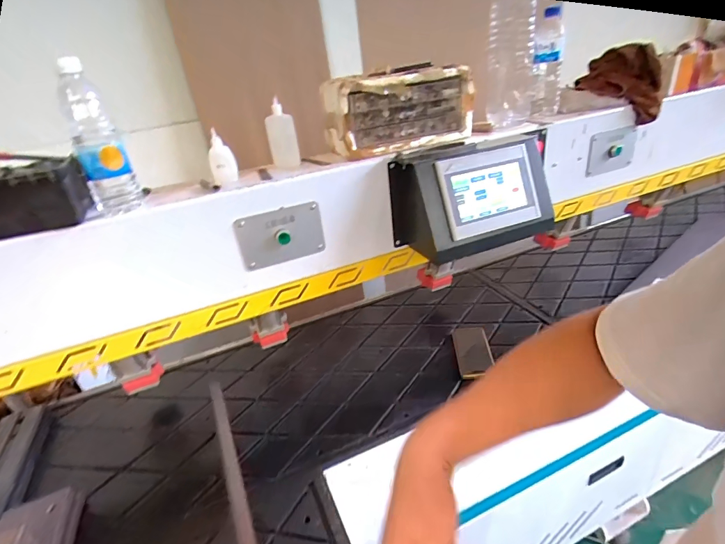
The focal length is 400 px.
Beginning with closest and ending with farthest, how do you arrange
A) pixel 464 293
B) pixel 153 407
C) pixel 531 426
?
pixel 531 426
pixel 153 407
pixel 464 293

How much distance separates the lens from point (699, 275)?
313 millimetres

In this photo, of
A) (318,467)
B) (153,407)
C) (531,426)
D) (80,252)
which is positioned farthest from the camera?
(153,407)

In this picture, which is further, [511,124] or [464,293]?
[464,293]

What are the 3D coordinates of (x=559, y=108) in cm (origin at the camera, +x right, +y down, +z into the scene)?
(46.4, -38.4, 94.4)

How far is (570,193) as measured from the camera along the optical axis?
973 mm

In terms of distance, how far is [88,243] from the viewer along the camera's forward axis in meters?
0.627

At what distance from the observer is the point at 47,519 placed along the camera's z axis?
2.149 feet

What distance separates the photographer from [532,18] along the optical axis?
80.0cm

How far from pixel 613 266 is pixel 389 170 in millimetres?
827

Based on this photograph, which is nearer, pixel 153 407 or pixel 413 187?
pixel 413 187

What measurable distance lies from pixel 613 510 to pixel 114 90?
2170 mm

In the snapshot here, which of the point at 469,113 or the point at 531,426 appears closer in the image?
the point at 531,426

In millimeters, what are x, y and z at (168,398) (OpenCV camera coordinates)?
(-436, 284, 901)

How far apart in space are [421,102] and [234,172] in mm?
373

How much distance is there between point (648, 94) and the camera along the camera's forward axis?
0.937 meters

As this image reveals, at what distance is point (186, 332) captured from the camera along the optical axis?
72.6 cm

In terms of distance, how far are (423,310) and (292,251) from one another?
1.595ft

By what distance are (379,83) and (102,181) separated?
1.580 ft

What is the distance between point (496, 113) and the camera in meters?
0.903

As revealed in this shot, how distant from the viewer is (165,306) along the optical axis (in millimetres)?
713

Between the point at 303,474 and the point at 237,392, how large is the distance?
284 mm

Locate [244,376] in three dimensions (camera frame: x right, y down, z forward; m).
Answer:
(-0.283, 0.250, 0.958)
